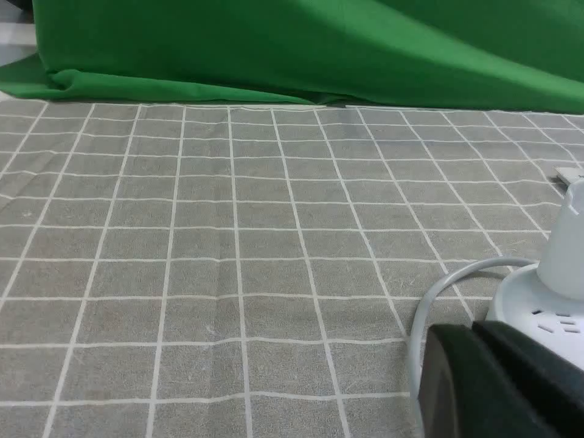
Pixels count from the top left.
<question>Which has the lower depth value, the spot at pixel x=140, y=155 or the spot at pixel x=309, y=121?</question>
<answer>spot at pixel x=140, y=155</answer>
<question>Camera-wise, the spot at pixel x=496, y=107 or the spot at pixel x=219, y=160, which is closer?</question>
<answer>spot at pixel x=219, y=160</answer>
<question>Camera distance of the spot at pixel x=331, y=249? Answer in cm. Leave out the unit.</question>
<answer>41.0</answer>
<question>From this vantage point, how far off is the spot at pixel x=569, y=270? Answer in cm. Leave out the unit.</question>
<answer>32.7</answer>
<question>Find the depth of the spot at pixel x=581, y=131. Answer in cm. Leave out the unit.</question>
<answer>61.6</answer>
